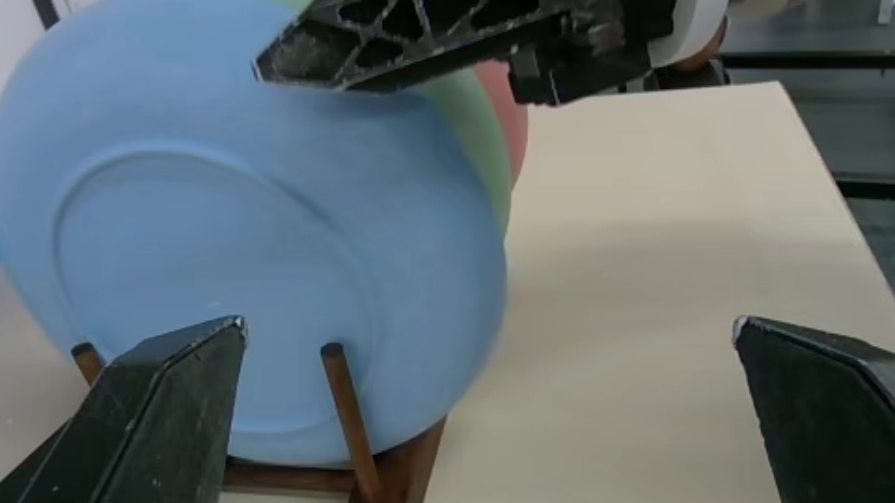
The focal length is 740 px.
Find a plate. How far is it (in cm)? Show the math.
Pixel: (168, 192)
Edge pixels: (12, 79), (481, 366)
Size in the image = √((481 - 12)² + (366 - 79)²) = 550 px
True size ≈ 17.3 cm
Distance from the camera = focal length × true size / size in the image = 740 × 17.3 / 550 = 23.3 cm
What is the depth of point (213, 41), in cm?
19.3
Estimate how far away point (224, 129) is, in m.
0.200
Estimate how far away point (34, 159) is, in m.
0.223
